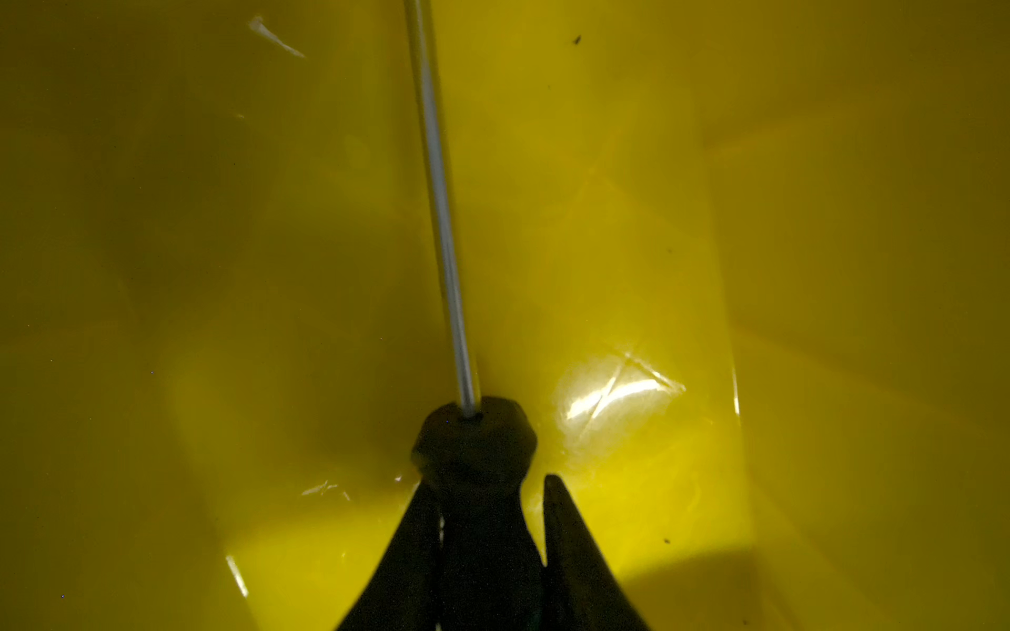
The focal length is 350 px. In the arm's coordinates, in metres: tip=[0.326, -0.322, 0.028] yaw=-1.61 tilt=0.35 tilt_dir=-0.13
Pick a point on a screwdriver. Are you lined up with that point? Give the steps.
Screwdriver: at (442, 218)
Going straight down, the gripper lands at: (494, 477)
Error right in the image: about -0.013 m
Error up in the image: about 0.071 m
Image right, in the arm's axes = (cos(yaw), sin(yaw)) = (cos(-1.61), sin(-1.61)) = (-0.039, -0.999)
Image up, in the arm's axes = (-sin(yaw), cos(yaw)) = (0.999, -0.039)
Move = error right * image right + error up * image up = -0.013 * (-0.039, -0.999) + 0.071 * (0.999, -0.039) = (0.071, 0.010) m
New position = tip + move = (0.326, -0.322) + (0.071, 0.010) = (0.397, -0.312) m
Length of the move = sqrt(0.071^2 + 0.010^2) = 0.072 m
Lined up (within 0.02 m)? 0.072 >= 0.02, so no
